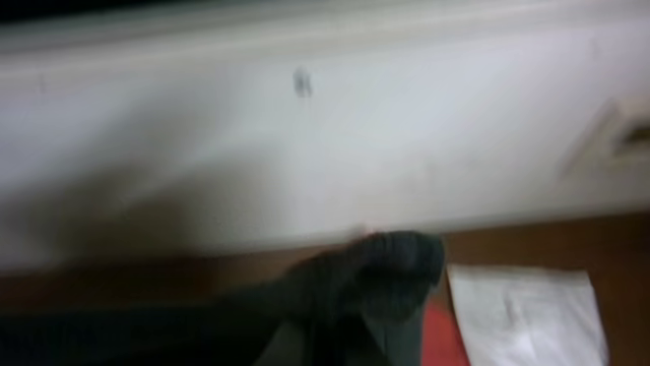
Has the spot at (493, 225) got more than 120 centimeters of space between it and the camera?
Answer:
no
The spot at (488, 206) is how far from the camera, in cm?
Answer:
54.6 centimeters
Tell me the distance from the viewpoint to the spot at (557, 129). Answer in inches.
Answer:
15.8 inches
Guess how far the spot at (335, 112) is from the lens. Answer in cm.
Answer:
35.8 centimeters
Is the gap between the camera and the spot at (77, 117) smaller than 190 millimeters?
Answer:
no
